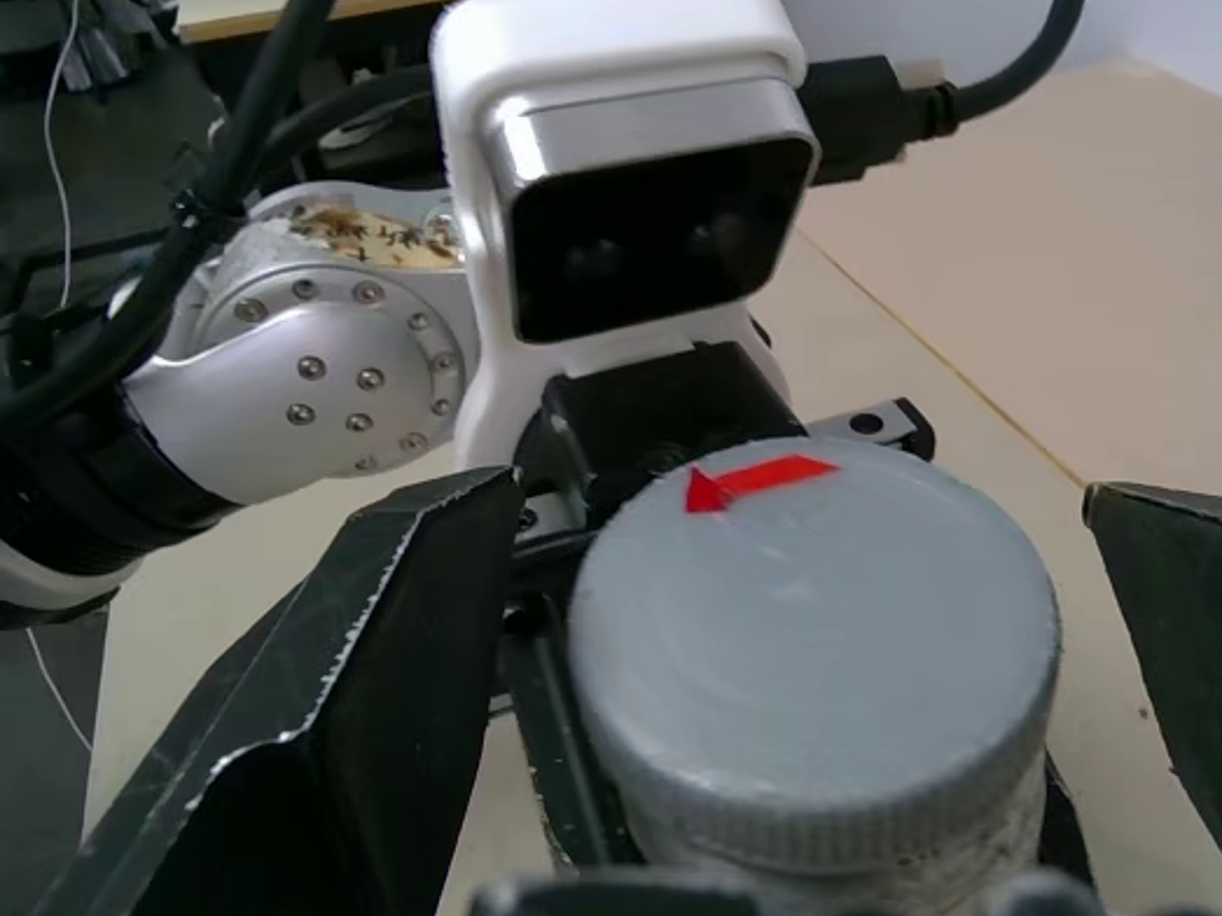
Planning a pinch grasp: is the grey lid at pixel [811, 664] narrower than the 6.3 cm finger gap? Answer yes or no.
yes
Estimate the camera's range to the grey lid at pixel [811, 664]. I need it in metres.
Around 0.082 m.
